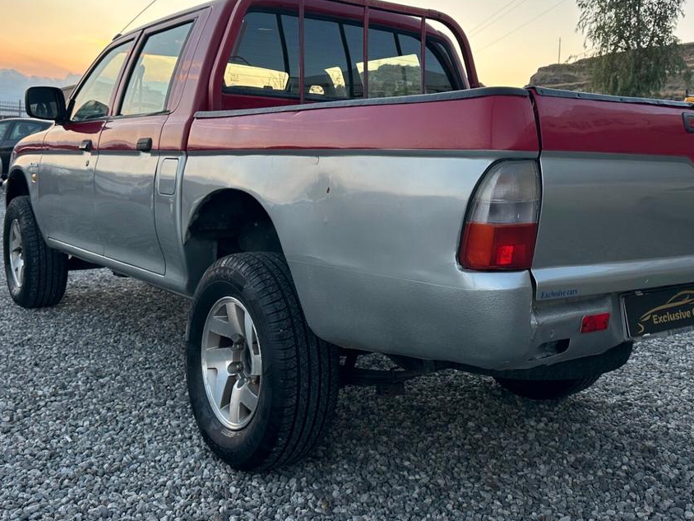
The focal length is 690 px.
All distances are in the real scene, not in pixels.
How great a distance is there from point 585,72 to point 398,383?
35.4 meters

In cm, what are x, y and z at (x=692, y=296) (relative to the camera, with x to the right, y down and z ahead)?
(122, 13, 239)

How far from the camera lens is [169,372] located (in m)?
3.96

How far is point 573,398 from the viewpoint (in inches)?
142

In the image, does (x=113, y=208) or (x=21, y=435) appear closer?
(x=21, y=435)

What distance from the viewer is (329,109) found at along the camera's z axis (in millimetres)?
2363

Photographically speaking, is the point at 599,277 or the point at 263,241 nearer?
the point at 599,277

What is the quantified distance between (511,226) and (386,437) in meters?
1.52

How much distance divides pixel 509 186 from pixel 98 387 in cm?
269

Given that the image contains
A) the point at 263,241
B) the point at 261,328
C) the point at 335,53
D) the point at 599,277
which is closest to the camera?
the point at 599,277

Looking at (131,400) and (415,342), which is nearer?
(415,342)

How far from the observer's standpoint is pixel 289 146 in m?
2.50

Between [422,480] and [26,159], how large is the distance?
383cm

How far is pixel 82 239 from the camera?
4.30 m

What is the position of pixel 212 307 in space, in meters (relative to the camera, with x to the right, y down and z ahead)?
(-0.55, 0.19, 2.91)

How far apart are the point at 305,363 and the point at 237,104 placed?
1.45 meters

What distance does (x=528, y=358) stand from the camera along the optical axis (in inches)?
80.0

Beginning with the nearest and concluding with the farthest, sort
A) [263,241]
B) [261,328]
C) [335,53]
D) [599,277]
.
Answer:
[599,277]
[261,328]
[263,241]
[335,53]

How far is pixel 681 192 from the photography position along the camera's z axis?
7.27 ft

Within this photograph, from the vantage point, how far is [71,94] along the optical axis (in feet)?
16.1

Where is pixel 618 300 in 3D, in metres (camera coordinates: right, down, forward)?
(0.87, 0.13, 2.19)

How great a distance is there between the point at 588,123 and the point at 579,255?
0.39 metres

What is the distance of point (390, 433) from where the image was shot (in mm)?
3158
